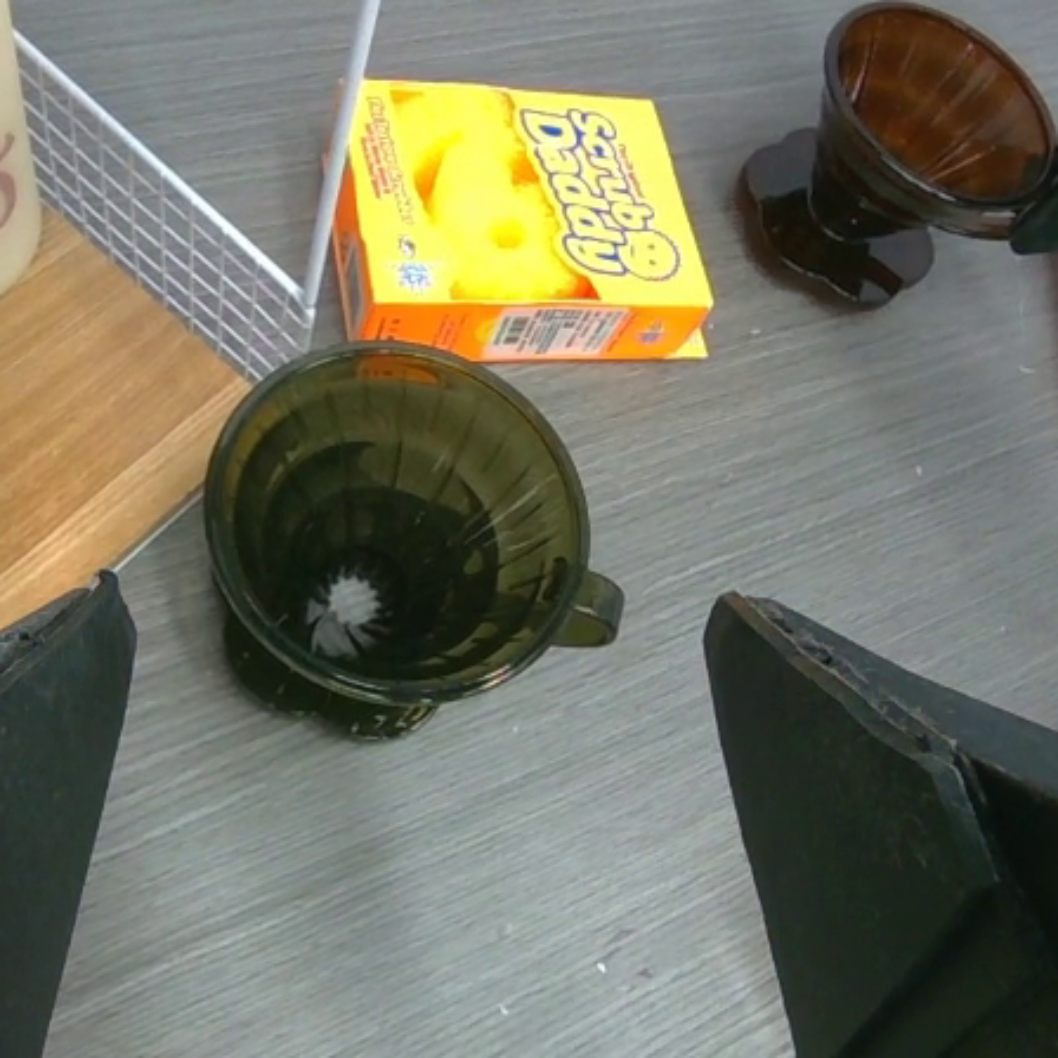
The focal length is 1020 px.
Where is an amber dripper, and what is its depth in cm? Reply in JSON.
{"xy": [957, 102], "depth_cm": 43.9}
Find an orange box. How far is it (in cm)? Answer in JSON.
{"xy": [511, 225], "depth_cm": 38.2}
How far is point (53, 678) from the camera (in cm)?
11.8
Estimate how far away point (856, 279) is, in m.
0.45
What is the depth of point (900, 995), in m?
0.09
